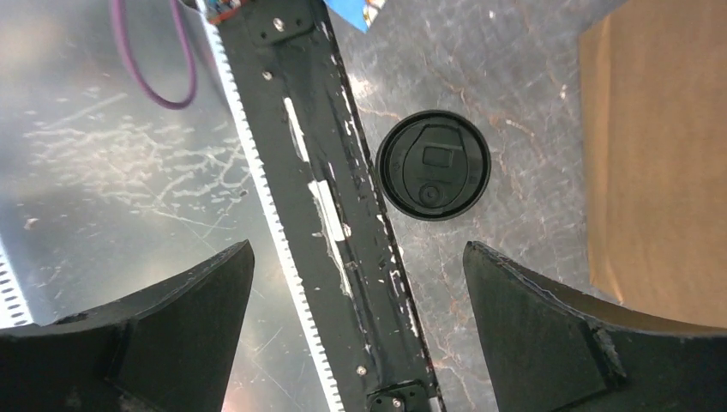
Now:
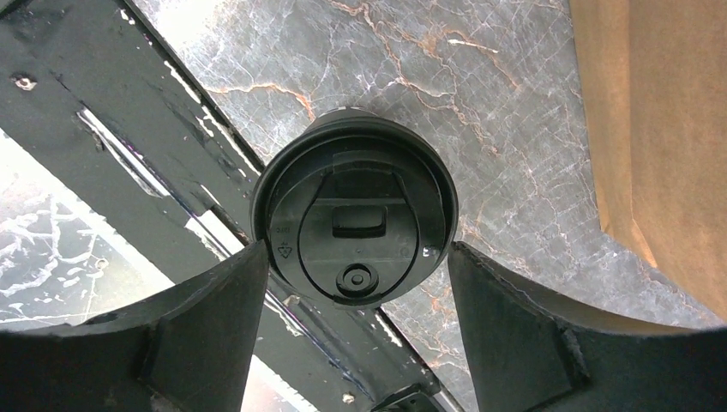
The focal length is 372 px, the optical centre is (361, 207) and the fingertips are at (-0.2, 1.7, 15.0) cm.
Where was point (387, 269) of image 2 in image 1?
[447, 189]
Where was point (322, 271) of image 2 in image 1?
[413, 183]
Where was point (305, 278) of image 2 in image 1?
[403, 186]
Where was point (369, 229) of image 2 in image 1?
[441, 164]
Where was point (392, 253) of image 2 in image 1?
[452, 179]
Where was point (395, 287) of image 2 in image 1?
[447, 207]
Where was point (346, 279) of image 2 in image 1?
[425, 192]
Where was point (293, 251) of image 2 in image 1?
[400, 167]
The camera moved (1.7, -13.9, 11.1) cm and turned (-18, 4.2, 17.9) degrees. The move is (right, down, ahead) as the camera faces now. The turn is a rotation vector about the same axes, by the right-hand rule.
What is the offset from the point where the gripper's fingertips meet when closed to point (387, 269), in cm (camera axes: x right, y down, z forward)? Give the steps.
Match in image 1: (447, 189)
Lens distortion: small
Corrected for the turn = (447, 189) rotated by (18, -4.2, -17.9) degrees = (395, 45)
Parallax in y = 45 - 269 = -224 px
Pixels from centre = 45 - 207 = -162 px
Depth = (focal length × move down - pixels from centre × move ahead) / parallax = (372 × (-13.9) - (-162) × 11.1) / (-224) = (-5170.8 - (-1798.2)) / (-224) = -3372.6 / (-224) = 15.1 cm
Right of the camera = (x - centre x) × depth / focal length = (387 - 361) × 15.1 / 372 = 1.1 cm
Down from the camera = (y - centre y) × depth / focal length = (269 - 207) × 15.1 / 372 = 2.5 cm
Offset = (right, down, depth) - fingertips = (1.1, 2.5, 15.1) - (-0.2, 1.7, 15.0) = (1.3, 0.8, 0.1) cm
Between the fingers? yes
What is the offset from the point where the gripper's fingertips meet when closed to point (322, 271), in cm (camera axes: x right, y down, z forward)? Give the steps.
Match in image 1: (413, 183)
Lens distortion: small
Corrected for the turn = (413, 183) rotated by (18, -4.2, -17.9) degrees = (359, 49)
Parallax in y = 49 - 271 = -222 px
Pixels from centre = 49 - 207 = -158 px
Depth = (focal length × move down - pixels from centre × move ahead) / parallax = (372 × (-13.9) - (-158) × 11.1) / (-222) = (-5170.8 - (-1753.8)) / (-222) = -3417 / (-222) = 15.4 cm
Right of the camera = (x - centre x) × depth / focal length = (322 - 361) × 15.4 / 372 = -1.6 cm
Down from the camera = (y - centre y) × depth / focal length = (271 - 207) × 15.4 / 372 = 2.6 cm
Offset = (right, down, depth) - fingertips = (-1.6, 2.6, 15.4) - (-0.2, 1.7, 15.0) = (-1.4, 0.9, 0.4) cm
Between the fingers? yes
